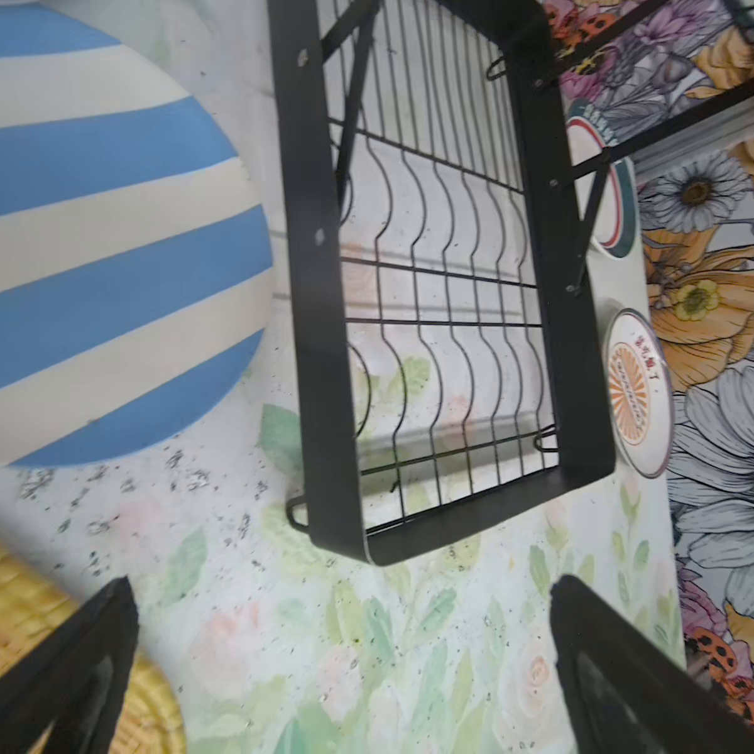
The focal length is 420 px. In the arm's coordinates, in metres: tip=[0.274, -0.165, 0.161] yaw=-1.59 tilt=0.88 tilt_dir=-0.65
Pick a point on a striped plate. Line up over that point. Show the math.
Striped plate: at (16, 262)
Spot straight below the gripper: (167, 527)
Error right in the image ≈ -0.075 m
Error up in the image ≈ 0.111 m
Image right, in the arm's axes = (cos(yaw), sin(yaw)) = (cos(-1.59), sin(-1.59)) = (-0.019, -1.000)
Image up, in the arm's axes = (-sin(yaw), cos(yaw)) = (1.000, -0.019)
Move = error right × image right + error up × image up = -0.075 × (-0.019, -1.000) + 0.111 × (1.000, -0.019) = (0.112, 0.073) m
Goal = tip + move = (0.274, -0.165) + (0.112, 0.073) = (0.386, -0.092) m
Length of the move = √(0.112² + 0.073²) = 0.134 m
Lined up before the move (within 0.02 m)? 0.134 ≥ 0.02, so no
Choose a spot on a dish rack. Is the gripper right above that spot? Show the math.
Dish rack: at (447, 341)
Spot straight below the gripper: (167, 527)
Error right in the image ≈ 0.209 m
Error up in the image ≈ 0.120 m
Image right, in the arm's axes = (cos(yaw), sin(yaw)) = (cos(-1.59), sin(-1.59)) = (-0.019, -1.000)
Image up, in the arm's axes = (-sin(yaw), cos(yaw)) = (1.000, -0.019)
Move = error right × image right + error up × image up = 0.209 × (-0.019, -1.000) + 0.120 × (1.000, -0.019) = (0.116, -0.211) m
Goal = tip + move = (0.274, -0.165) + (0.116, -0.211) = (0.390, -0.376) m
Length of the move = √(0.116² + (-0.211)²) = 0.241 m
Lined up (within 0.02 m)? 0.241 ≥ 0.02, so no
